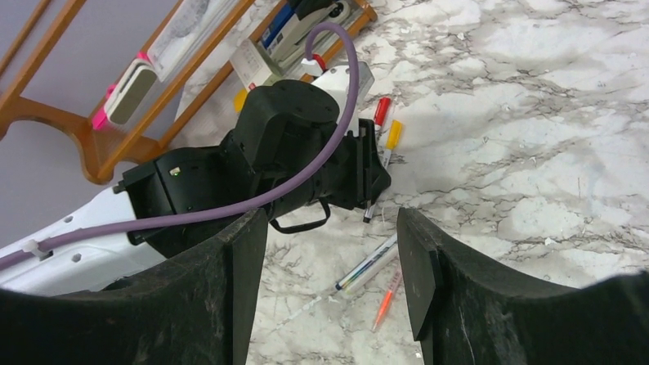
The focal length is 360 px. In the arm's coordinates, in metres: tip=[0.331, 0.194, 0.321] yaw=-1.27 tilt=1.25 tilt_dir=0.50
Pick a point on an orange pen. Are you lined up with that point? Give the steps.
Orange pen: pixel (391, 295)
Spot straight below the gripper: (476, 260)
Offset right in the image ≈ -0.106 m
Offset up in the image ≈ -0.037 m
Image right, in the arm's axes = (cos(yaw), sin(yaw)) = (cos(-1.27), sin(-1.27)) = (0.296, -0.955)
Image up, in the arm's axes = (-sin(yaw), cos(yaw)) = (0.955, 0.296)
Move = offset right * image right + offset up * image up = -0.106 * (0.296, -0.955) + (-0.037) * (0.955, 0.296) = (-0.067, 0.090) m
New position = tip + move = (0.331, 0.194) + (-0.067, 0.090) = (0.264, 0.284) m
Distance to move = sqrt((-0.067)^2 + 0.090^2) = 0.112 m
Lined up (within 0.02 m)? 0.112 >= 0.02, so no
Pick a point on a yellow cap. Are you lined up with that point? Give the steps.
Yellow cap: pixel (396, 128)
Spot straight below the gripper: (476, 260)
Offset right in the image ≈ -0.083 m
Offset up in the image ≈ 0.178 m
Image right, in the arm's axes = (cos(yaw), sin(yaw)) = (cos(-1.27), sin(-1.27)) = (0.296, -0.955)
Image up, in the arm's axes = (-sin(yaw), cos(yaw)) = (0.955, 0.296)
Move = offset right * image right + offset up * image up = -0.083 * (0.296, -0.955) + 0.178 * (0.955, 0.296) = (0.145, 0.132) m
New position = tip + move = (0.331, 0.194) + (0.145, 0.132) = (0.476, 0.326) m
Distance to move = sqrt(0.145^2 + 0.132^2) = 0.196 m
Lined up (within 0.02 m)? 0.196 >= 0.02, so no
